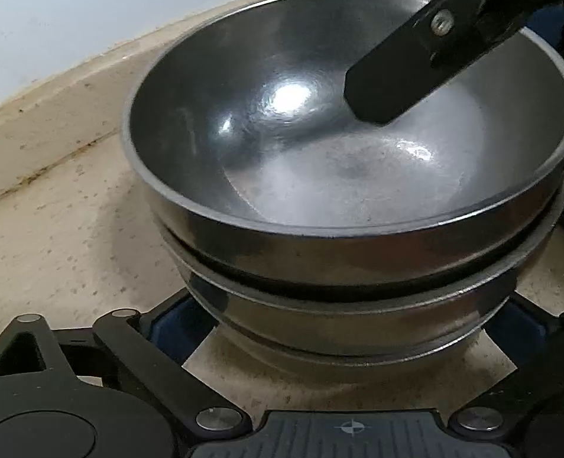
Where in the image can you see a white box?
not in this picture
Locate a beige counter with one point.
(29, 235)
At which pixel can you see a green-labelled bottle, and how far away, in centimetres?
no green-labelled bottle in this image
